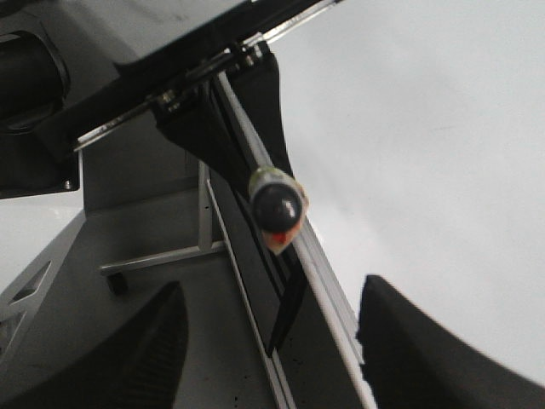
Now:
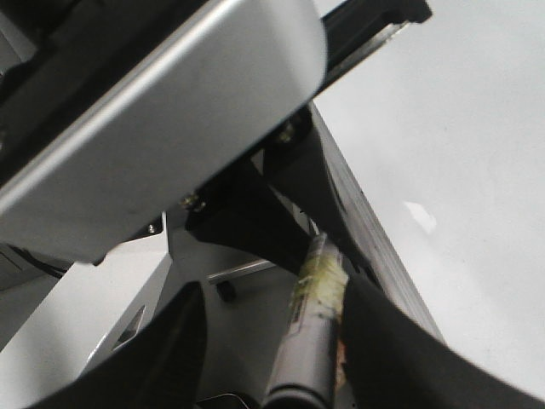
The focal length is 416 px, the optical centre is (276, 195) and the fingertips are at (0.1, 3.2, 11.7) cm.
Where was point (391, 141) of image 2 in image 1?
[304, 123]
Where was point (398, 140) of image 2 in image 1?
[311, 122]
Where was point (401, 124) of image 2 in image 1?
[314, 110]
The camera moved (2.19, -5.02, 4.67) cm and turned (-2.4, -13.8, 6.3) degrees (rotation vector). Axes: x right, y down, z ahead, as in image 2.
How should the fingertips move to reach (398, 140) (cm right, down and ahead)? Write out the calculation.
Match in image 1: (311, 122)
Lens distortion: small
Corrected for the turn = (311, 122) rotated by (2.4, 13.8, -6.3) degrees = (407, 90)
Parallax in y = 90 − 140 = -50 px
Pixels from centre = 90 − 195 = -105 px
Depth = (focal length × move down − pixels from centre × move ahead) ÷ parallax = (416 × (-5.02) − (-105) × 4.67) ÷ (-50) = (-2088.32 − (-490.35)) ÷ (-50) = -1597.97 ÷ (-50) = 32.0 cm
Right of the camera = (x − centre x) × depth ÷ focal length = (398 − 276) × 32.0 ÷ 416 = 9.4 cm
Down from the camera = (y − centre y) × depth ÷ focal length = (140 − 195) × 32.0 ÷ 416 = -4.2 cm
From the fingertips = (right, down, depth) − fingertips = (9.4, -4.2, 32.0) − (0.1, 3.2, 11.7) = (9.3, -7.4, 20.3) cm
Between the fingers? no
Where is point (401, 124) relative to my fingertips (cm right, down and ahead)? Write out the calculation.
Match in image 1: (314, 110)
Lens distortion: small
Corrected for the turn = (314, 110) rotated by (2.4, 13.8, -6.3) degrees = (409, 77)
Parallax in y = 77 − 124 = -47 px
Pixels from centre = 77 − 195 = -118 px
Depth = (focal length × move down − pixels from centre × move ahead) ÷ parallax = (416 × (-5.02) − (-118) × 4.67) ÷ (-47) = (-2088.32 − (-551.06)) ÷ (-47) = -1537.26 ÷ (-47) = 32.7 cm
Right of the camera = (x − centre x) × depth ÷ focal length = (401 − 276) × 32.7 ÷ 416 = 9.8 cm
Down from the camera = (y − centre y) × depth ÷ focal length = (124 − 195) × 32.7 ÷ 416 = -5.6 cm
From the fingertips = (right, down, depth) − fingertips = (9.8, -5.6, 32.7) − (0.1, 3.2, 11.7) = (9.7, -8.8, 21.0) cm
Between the fingers? no
